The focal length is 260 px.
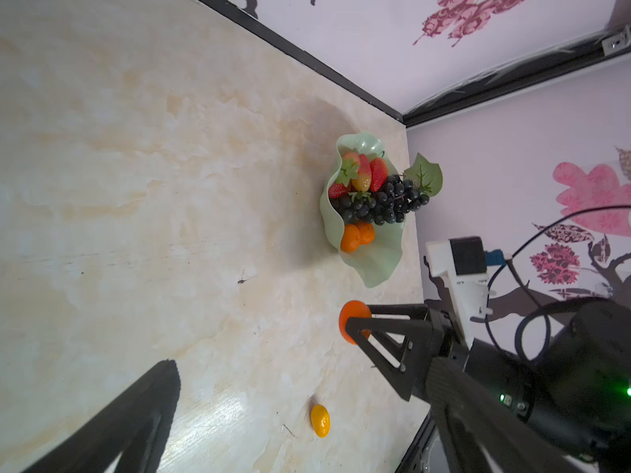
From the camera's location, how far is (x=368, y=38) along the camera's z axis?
17.86 inches

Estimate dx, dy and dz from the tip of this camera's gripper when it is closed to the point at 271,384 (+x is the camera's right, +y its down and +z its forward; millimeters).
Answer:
(-47, 118, 226)

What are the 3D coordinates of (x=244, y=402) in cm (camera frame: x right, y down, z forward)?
(-7.8, 16.8, 29.2)

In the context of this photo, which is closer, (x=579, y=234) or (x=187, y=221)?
(x=187, y=221)

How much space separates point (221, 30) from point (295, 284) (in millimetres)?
304

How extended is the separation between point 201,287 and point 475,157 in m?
0.72

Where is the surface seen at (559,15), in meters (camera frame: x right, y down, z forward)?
(0.434, -0.370, 0.478)

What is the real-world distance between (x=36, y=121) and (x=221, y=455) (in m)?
0.31

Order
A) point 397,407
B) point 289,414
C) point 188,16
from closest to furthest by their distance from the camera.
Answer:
1. point 188,16
2. point 289,414
3. point 397,407

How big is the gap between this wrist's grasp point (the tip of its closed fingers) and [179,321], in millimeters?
191

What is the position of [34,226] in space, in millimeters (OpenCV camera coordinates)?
(-193, -7, 170)

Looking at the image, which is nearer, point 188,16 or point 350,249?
point 188,16

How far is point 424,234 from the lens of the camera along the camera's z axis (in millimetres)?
791

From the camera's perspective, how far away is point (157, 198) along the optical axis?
232 millimetres

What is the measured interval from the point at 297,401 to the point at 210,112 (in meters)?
0.35

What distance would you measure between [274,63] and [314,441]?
490 mm

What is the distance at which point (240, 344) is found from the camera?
291 mm

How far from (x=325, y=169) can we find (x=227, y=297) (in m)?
0.25

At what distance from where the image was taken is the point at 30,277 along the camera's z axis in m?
0.17

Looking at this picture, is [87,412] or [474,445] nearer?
[474,445]

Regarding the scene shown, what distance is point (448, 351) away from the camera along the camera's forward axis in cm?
23.6

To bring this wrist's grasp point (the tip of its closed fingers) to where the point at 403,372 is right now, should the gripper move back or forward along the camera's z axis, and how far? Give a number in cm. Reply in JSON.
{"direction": "forward", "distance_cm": 15.1}

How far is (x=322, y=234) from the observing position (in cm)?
41.4

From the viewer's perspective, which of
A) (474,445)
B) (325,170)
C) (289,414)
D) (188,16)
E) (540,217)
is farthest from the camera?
(540,217)

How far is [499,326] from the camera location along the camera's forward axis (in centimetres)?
69.9

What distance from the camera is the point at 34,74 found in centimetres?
17.1

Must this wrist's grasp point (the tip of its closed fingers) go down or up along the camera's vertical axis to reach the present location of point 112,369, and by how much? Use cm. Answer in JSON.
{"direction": "down", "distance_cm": 5.0}
